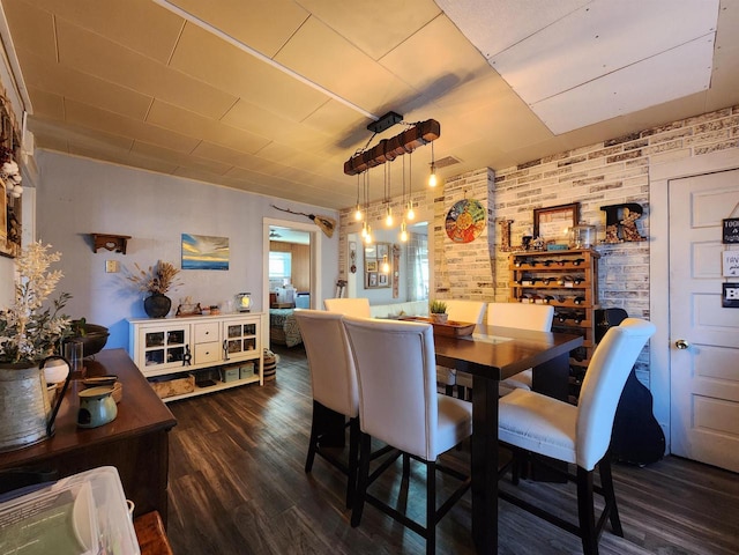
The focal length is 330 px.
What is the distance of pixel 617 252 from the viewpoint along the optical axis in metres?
2.74

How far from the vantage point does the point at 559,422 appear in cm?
158

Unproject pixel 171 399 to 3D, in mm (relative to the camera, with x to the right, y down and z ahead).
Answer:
(-2052, 1262, 3389)

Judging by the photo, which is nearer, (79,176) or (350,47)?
(350,47)

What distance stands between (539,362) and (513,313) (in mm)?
1172

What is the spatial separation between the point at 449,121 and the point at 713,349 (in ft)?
8.21

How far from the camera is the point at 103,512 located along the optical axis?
2.13 feet

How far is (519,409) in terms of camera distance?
1692 millimetres

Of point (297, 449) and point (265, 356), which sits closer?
point (297, 449)

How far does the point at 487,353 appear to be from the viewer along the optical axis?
1712mm

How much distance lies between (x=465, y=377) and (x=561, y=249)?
1.41m

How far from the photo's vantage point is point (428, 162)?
3.31 metres

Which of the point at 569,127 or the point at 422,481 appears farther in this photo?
the point at 569,127

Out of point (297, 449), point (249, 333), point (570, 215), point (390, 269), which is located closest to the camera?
point (297, 449)

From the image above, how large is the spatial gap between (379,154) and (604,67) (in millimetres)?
1403

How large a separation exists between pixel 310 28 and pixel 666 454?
3.69 meters

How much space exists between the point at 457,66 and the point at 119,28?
1735 mm

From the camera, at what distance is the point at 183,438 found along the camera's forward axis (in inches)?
104

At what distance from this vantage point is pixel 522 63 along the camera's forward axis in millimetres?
1805

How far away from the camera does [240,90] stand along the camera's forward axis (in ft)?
6.84

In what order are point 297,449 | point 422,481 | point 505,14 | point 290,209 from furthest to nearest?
point 290,209
point 297,449
point 422,481
point 505,14

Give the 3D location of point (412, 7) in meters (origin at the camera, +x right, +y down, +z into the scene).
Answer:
(0.19, -1.21, 1.47)

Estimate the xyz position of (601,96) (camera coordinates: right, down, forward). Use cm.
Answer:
(150, -117, 212)
